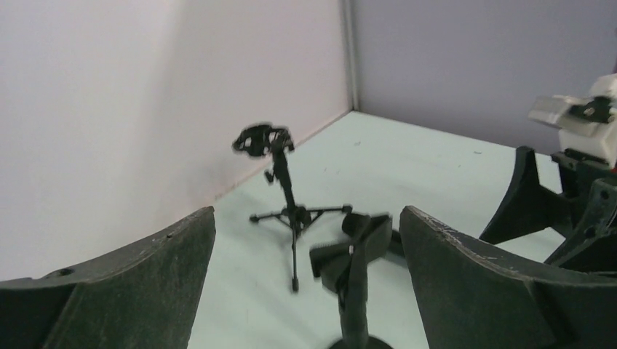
tool tip to the tripod located at (264,139):
36.3 cm
